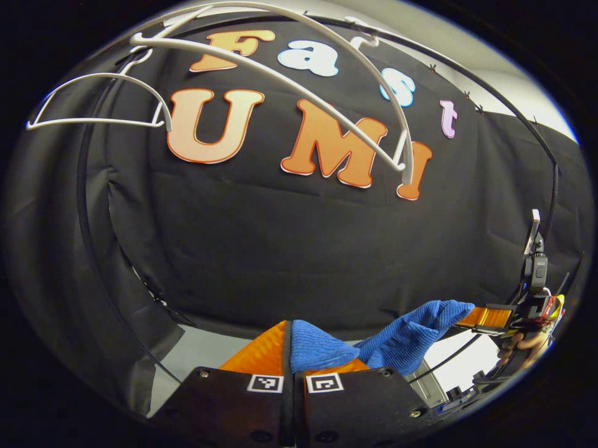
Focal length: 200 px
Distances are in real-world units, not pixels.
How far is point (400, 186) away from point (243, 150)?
Straight line: 63.9 cm.

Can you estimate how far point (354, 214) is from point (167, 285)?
I get 93.7 cm.

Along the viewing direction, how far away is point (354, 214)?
The camera is 77.0 cm from point (354, 214).

